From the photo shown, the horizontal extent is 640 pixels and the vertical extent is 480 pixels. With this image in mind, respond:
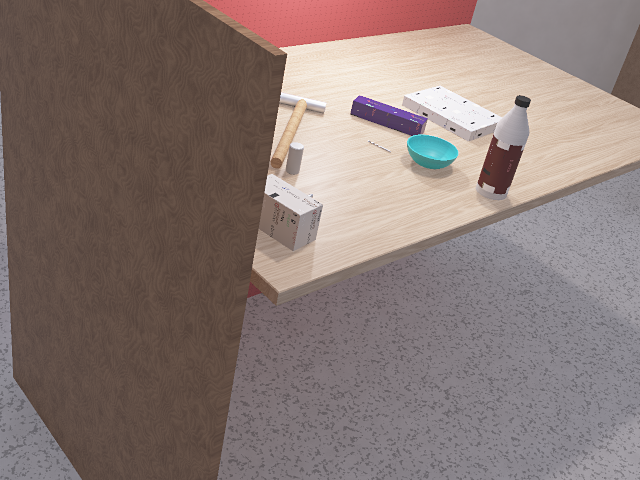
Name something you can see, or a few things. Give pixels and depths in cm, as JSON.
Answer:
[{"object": "box", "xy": [452, 112], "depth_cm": 196.0}]

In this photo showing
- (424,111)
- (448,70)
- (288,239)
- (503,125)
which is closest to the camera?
(288,239)

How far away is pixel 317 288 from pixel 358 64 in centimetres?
101.3

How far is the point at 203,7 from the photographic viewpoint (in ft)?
3.582

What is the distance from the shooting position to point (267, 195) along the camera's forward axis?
54.55 inches

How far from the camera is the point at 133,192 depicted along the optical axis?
138.2 cm

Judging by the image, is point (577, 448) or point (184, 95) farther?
point (577, 448)

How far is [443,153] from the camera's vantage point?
1.787 metres

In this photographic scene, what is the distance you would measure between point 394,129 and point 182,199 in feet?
2.496

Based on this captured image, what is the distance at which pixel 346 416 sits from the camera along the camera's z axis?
2.329 m

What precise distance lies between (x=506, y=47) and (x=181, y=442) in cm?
168.6

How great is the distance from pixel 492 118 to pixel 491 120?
1.4 centimetres

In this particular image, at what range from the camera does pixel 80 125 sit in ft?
4.848

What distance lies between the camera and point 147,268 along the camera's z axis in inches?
55.69

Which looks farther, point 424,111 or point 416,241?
point 424,111

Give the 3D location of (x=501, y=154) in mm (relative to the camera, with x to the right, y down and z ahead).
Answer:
(371, -175, 1627)

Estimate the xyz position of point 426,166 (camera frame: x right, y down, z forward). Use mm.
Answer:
(231, -159, 1725)

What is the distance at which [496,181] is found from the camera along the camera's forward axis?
165.9cm
